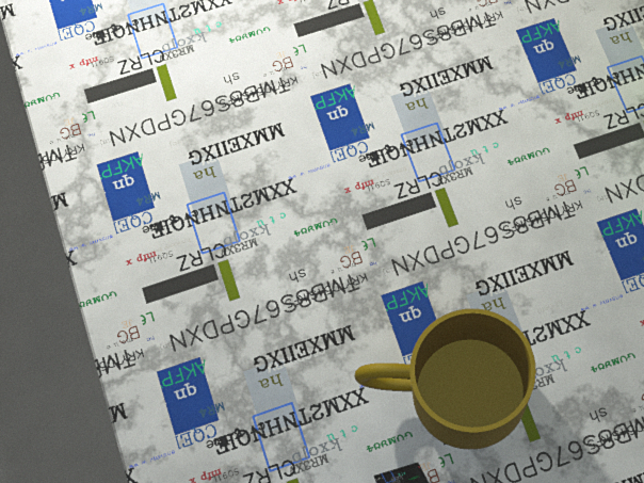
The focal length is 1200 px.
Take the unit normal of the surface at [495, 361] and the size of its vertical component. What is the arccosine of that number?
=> 0°
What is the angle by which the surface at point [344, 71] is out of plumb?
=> 90°
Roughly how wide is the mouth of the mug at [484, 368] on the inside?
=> 7.5 cm
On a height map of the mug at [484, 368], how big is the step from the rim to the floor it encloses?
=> 7.1 cm
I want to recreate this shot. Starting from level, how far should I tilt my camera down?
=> 71°
